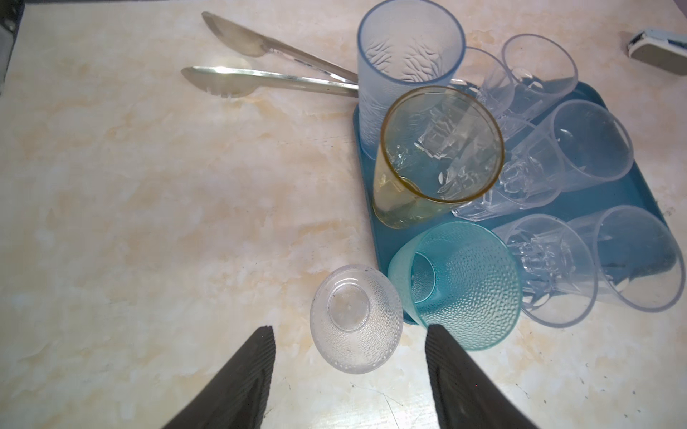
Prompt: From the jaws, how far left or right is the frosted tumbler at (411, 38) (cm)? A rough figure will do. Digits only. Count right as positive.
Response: +6

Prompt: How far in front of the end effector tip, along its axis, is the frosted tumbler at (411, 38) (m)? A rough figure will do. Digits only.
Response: 0.20

